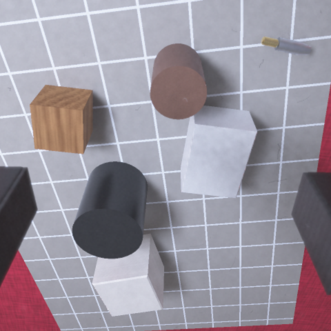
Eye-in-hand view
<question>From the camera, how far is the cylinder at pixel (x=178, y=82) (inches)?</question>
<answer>8.2</answer>
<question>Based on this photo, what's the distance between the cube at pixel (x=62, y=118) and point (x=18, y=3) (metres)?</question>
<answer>0.080</answer>
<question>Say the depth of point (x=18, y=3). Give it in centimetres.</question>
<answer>22.9</answer>
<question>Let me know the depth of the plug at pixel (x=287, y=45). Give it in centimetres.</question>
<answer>23.3</answer>
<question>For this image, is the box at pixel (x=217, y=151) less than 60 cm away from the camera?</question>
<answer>Yes</answer>
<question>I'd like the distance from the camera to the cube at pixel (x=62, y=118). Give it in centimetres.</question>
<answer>23.7</answer>
